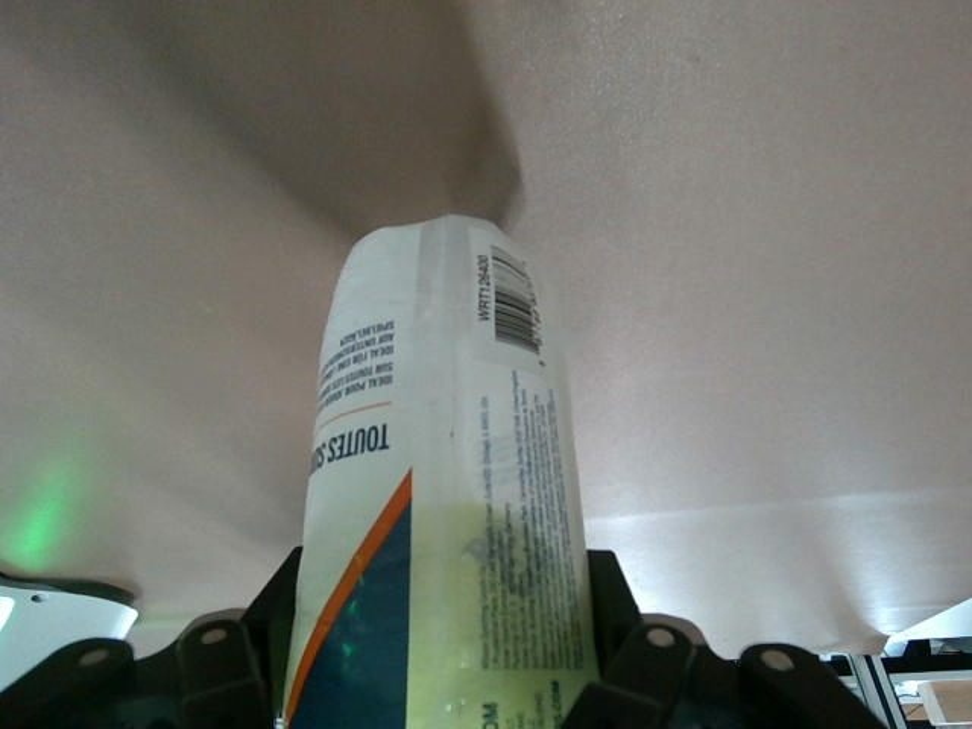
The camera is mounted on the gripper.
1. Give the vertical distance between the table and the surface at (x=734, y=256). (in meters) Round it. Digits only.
0.00
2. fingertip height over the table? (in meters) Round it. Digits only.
0.12
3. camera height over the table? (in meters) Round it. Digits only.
0.16
